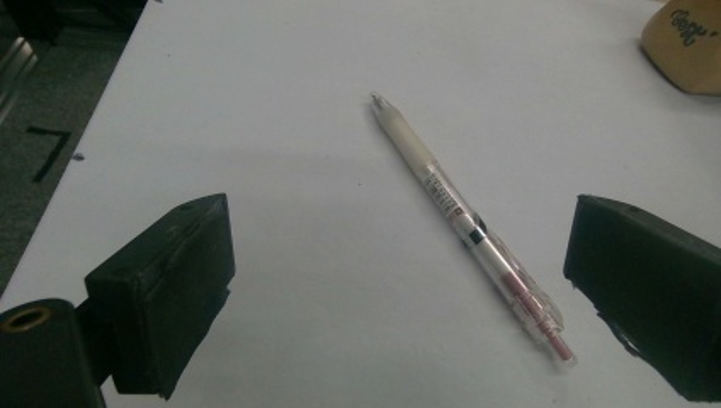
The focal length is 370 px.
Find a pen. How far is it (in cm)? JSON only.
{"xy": [534, 310], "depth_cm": 14.2}
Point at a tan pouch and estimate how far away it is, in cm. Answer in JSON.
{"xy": [682, 31], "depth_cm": 26.8}
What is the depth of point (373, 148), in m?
0.186
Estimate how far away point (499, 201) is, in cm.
18.3
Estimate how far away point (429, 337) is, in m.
0.137
